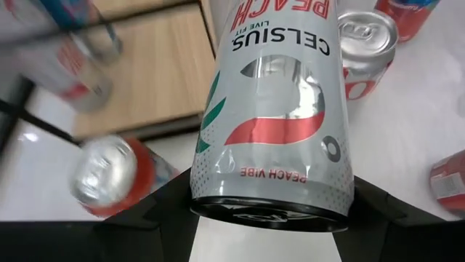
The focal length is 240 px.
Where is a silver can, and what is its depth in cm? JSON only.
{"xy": [272, 178], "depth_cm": 6.1}
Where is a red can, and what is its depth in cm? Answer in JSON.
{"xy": [409, 12], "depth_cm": 27.5}
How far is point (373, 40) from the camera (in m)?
0.188
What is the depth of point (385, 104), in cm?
29.3
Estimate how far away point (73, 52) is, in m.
0.236
